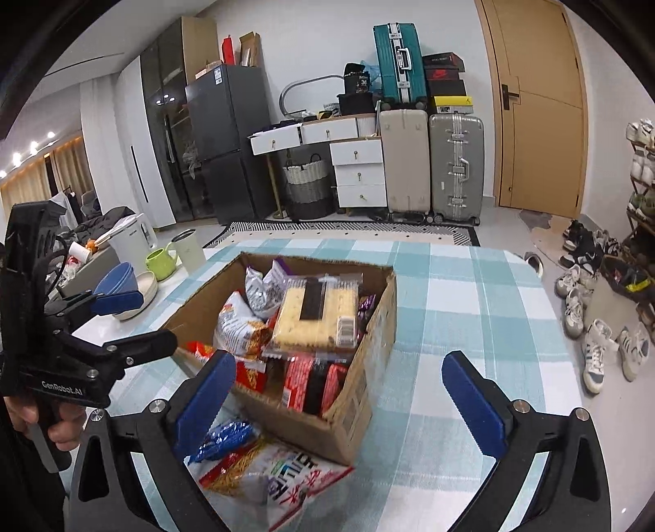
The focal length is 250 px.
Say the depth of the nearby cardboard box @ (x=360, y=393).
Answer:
About 17.0 cm
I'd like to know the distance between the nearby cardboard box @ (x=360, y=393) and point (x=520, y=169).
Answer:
About 239.2 cm
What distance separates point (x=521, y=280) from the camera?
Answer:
About 36.1 cm
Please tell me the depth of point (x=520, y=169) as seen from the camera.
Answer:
About 161.1 cm
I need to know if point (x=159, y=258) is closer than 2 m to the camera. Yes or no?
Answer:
Yes
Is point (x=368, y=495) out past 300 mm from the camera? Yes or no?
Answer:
No
